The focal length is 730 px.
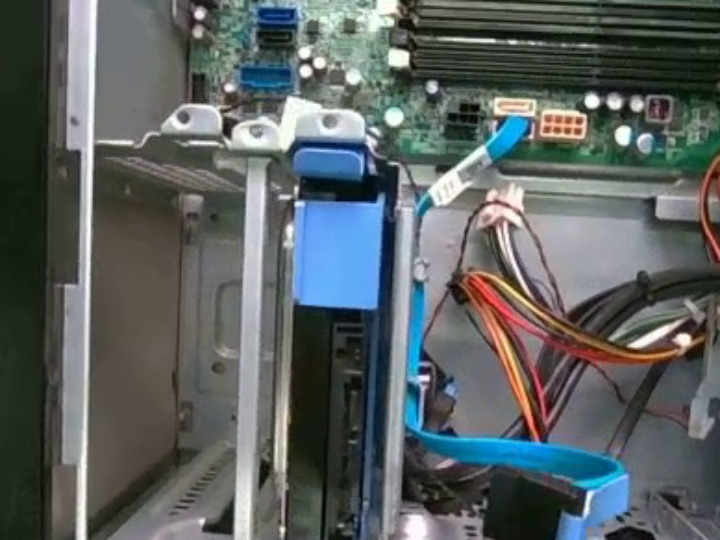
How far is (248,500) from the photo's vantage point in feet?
0.62

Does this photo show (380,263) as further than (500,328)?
No

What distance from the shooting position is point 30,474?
0.17 m

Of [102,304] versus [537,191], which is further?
[537,191]

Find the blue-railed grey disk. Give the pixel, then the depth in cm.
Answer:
(334, 376), 18.9 cm

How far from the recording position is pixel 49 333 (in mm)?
174

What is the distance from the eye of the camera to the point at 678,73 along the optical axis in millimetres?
311

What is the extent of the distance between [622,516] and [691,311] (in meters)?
0.09

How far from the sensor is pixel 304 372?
0.19 meters

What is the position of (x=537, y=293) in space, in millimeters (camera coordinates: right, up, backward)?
(72, -10, -297)

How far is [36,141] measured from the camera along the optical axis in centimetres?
17.1

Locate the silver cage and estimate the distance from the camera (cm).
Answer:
[189, 431], 34.3 cm

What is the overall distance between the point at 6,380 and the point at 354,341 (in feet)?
0.28

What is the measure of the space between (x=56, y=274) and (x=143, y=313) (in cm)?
11.2

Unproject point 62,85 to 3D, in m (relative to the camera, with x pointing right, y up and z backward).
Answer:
(-0.070, 0.043, -0.176)

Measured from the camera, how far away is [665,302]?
304mm

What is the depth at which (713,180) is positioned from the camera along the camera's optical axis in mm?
323

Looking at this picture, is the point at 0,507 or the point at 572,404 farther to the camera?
the point at 572,404

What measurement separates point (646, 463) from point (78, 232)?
0.27m
